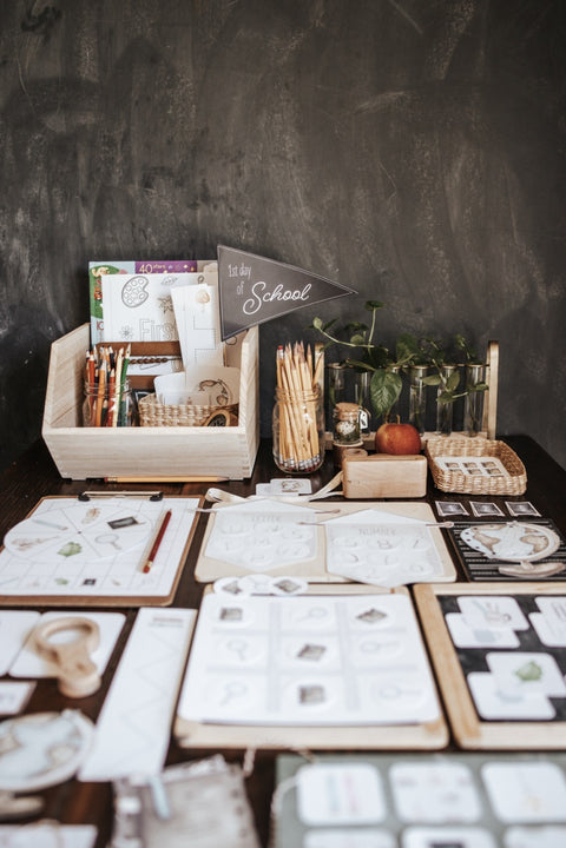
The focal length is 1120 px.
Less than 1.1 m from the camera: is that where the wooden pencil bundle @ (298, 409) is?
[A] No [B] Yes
A
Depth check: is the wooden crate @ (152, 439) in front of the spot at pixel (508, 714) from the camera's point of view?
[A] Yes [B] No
B
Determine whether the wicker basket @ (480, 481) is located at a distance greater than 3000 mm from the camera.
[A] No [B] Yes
A
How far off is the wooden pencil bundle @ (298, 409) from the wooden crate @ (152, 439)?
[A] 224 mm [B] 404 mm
A
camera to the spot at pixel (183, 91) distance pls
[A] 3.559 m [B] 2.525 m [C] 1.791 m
C
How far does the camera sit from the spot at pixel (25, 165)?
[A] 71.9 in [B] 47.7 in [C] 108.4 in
A
